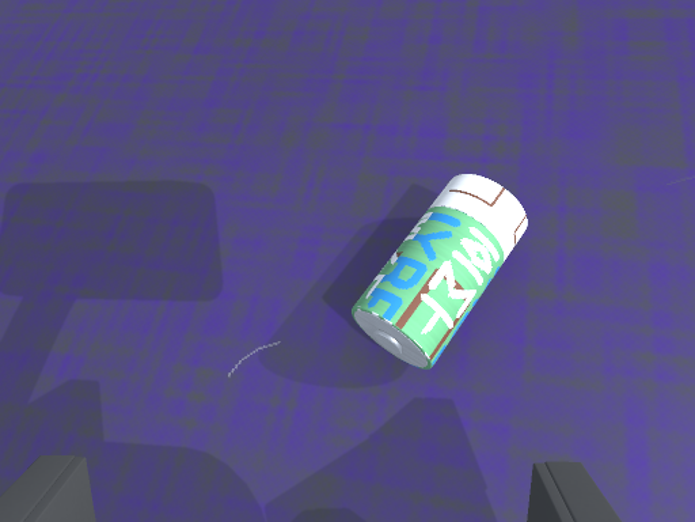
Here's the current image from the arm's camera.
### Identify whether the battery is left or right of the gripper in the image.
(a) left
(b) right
(b)

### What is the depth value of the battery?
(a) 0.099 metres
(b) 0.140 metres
(b)

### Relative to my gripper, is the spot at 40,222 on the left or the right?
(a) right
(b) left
(b)

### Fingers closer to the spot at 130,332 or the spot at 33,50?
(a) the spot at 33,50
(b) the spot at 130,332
(b)

